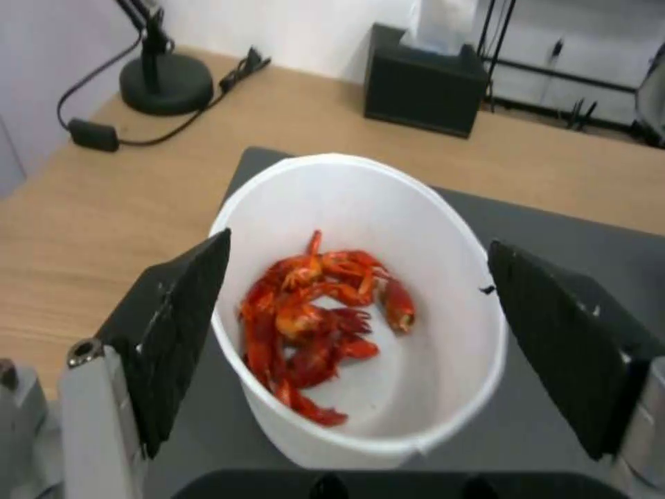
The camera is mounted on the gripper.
Can you tell if the spot at (539, 102) is more than 4000 mm away from the camera? Answer yes or no.
=> no
What is the distance between the camera and the spot at (298, 397)? Answer in a sentence.
=> Relative to the camera, the spot at (298, 397) sits at a depth of 276 mm.
What distance separates the spot at (539, 102) from the spot at (41, 215)? Answer in a sentence.
=> Measured in 3D, the distance from the spot at (539, 102) to the spot at (41, 215) is 3487 mm.
Depth estimate for the spot at (472, 445), please. Answer in a sentence.
=> The spot at (472, 445) sits 299 mm from the camera.
